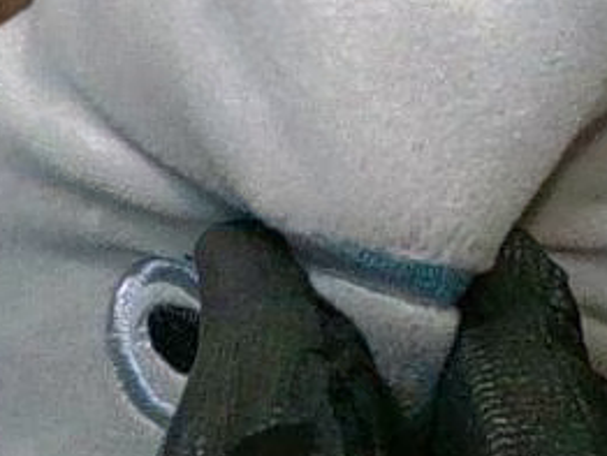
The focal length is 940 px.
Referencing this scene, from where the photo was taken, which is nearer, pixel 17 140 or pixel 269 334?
pixel 269 334

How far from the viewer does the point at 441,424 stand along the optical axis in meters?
0.07

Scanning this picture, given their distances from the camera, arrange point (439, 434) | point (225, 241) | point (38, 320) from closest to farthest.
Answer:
point (439, 434) < point (225, 241) < point (38, 320)

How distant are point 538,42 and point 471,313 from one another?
2.3cm

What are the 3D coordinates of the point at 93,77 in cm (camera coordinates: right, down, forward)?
(-2.5, -1.8, 11.1)

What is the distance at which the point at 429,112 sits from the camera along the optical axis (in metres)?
0.08

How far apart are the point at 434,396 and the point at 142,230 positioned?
0.159ft

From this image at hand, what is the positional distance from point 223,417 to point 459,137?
0.094 ft

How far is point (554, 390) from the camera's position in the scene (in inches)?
2.59

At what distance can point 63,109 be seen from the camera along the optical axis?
0.380 ft

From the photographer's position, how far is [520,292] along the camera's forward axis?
7.5cm

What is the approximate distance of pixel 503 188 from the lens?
0.07 metres

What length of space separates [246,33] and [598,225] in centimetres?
4.1

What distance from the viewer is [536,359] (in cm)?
6.8

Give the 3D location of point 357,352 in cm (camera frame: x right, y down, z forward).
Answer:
(0.4, 0.9, 7.1)

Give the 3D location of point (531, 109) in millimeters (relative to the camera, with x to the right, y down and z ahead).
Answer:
(18, -10, 76)

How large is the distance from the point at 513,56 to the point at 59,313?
0.218 ft

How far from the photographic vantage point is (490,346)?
2.74 inches

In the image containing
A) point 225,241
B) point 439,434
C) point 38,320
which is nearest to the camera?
point 439,434

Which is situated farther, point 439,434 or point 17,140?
point 17,140

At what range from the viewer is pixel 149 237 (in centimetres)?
10.9
